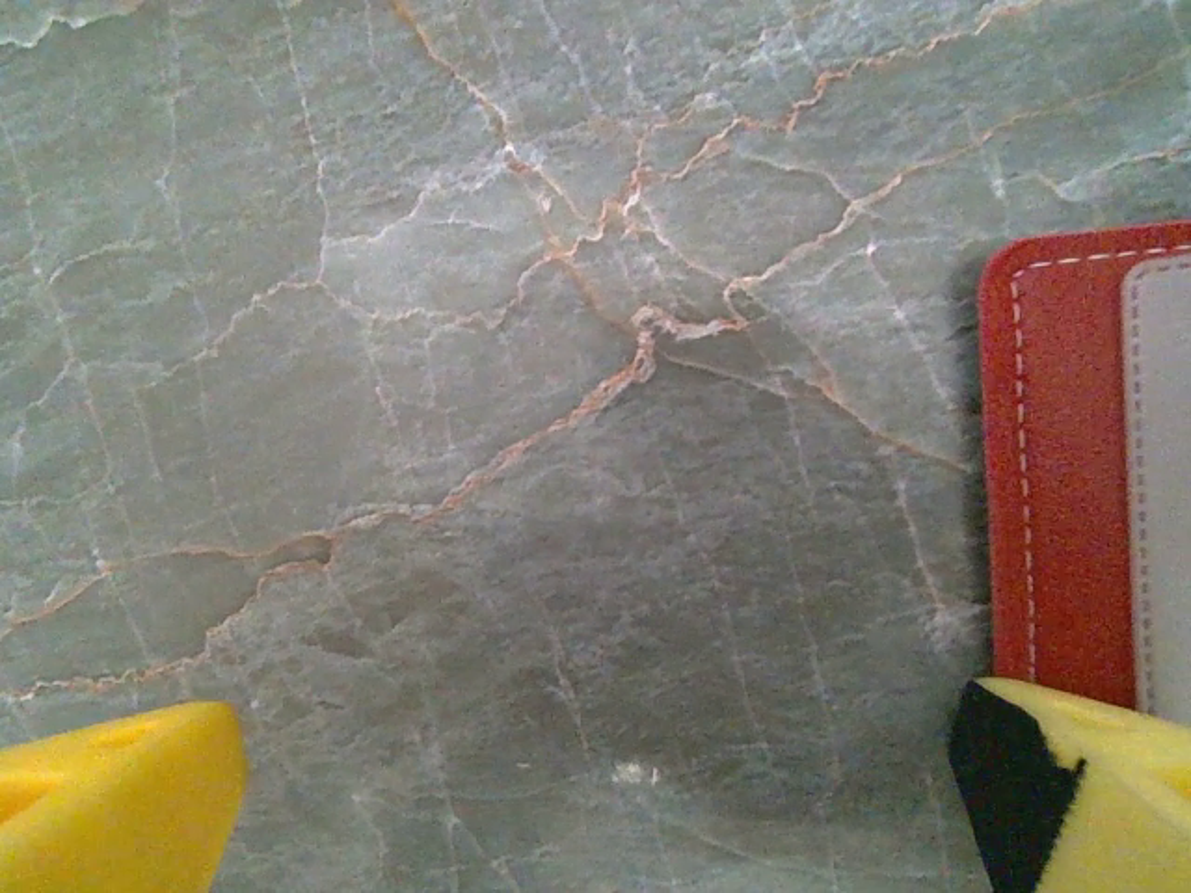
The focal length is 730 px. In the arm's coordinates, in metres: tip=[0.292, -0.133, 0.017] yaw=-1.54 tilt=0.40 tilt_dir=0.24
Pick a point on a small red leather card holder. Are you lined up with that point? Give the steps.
Small red leather card holder: at (1061, 352)
Where the gripper would land: (601, 695)
Gap right in the image ≈ 0.056 m
Gap up in the image ≈ 0.045 m
Image right, in the arm's axes = (cos(yaw), sin(yaw)) = (cos(-1.54), sin(-1.54)) = (0.031, -1.000)
Image up, in the arm's axes = (-sin(yaw), cos(yaw)) = (1.000, 0.031)
Move = gap right × image right + gap up × image up = 0.056 × (0.031, -1.000) + 0.045 × (1.000, 0.031) = (0.047, -0.055) m
Target = tip + move = (0.292, -0.133) + (0.047, -0.055) = (0.339, -0.188) m
Length of the move = √(0.047² + (-0.055)²) = 0.072 m
Lined up (within 0.02 m)? 0.072 ≥ 0.02, so no
